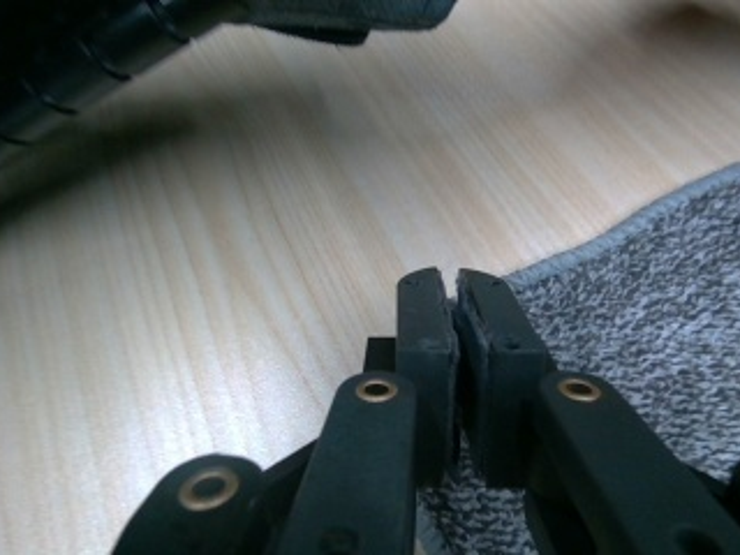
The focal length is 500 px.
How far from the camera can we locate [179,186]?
0.138 m

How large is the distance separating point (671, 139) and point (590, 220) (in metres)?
0.041

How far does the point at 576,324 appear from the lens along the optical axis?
0.116 m

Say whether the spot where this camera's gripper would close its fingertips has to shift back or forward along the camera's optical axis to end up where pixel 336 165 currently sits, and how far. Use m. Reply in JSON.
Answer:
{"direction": "forward", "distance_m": 0.029}

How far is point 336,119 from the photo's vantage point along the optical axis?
0.485ft

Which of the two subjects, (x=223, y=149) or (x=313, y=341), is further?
(x=223, y=149)

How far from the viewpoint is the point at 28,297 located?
0.408 feet

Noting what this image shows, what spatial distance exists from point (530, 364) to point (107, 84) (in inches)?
3.93

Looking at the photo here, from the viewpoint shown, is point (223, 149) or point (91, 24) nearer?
point (91, 24)

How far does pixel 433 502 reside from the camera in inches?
3.20

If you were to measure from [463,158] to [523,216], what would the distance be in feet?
0.080

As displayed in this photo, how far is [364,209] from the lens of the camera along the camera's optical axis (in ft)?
0.437

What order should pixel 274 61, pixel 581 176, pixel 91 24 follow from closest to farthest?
pixel 91 24 → pixel 581 176 → pixel 274 61

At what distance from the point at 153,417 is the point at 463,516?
6.9 centimetres

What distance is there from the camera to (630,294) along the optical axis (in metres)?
0.119

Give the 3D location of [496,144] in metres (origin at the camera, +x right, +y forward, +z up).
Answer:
(0.036, 0.142, 0.038)

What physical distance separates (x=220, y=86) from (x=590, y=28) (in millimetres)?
123

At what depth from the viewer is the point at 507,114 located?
147mm

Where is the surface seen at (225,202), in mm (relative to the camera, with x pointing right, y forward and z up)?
(-38, 135, 20)

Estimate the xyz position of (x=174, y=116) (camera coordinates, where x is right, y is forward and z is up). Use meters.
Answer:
(-0.057, 0.150, 0.047)

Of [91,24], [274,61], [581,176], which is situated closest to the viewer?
[91,24]

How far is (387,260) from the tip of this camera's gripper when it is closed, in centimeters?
2.2

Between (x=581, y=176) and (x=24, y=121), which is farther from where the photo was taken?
(x=581, y=176)

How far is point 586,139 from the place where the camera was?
142mm

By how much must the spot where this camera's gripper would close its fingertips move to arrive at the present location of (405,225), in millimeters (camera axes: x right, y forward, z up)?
(-7, 19, 20)

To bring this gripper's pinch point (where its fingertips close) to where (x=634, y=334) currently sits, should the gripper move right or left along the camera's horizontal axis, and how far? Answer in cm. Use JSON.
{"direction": "right", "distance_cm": 4.6}

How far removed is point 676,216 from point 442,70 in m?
0.081
